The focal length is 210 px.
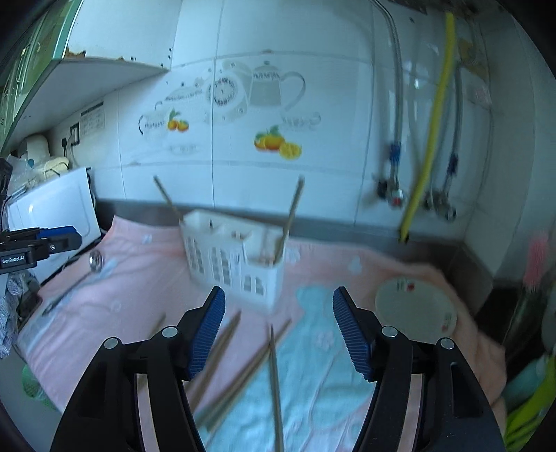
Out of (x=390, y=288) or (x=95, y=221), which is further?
(x=95, y=221)

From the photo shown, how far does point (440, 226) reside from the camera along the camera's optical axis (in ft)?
1.34

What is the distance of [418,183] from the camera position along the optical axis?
0.37 meters

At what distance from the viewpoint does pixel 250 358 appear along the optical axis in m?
0.29

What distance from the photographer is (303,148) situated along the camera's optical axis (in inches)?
15.96

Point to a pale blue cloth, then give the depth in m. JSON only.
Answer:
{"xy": [306, 376], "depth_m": 0.263}

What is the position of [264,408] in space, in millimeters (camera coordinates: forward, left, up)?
(215, 17, -226)

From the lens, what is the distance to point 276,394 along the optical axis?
232mm

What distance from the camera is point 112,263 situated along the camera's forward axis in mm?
434

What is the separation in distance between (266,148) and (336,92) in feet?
0.61

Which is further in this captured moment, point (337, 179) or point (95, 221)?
point (95, 221)

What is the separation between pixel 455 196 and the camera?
1.208ft

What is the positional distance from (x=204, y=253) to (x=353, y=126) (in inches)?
14.60

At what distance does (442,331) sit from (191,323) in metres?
0.43

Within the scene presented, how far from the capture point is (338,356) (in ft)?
0.96

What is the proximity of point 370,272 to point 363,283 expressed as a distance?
0.104ft

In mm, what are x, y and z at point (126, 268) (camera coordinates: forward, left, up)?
(428, 370, -79)

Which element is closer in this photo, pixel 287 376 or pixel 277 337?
pixel 287 376
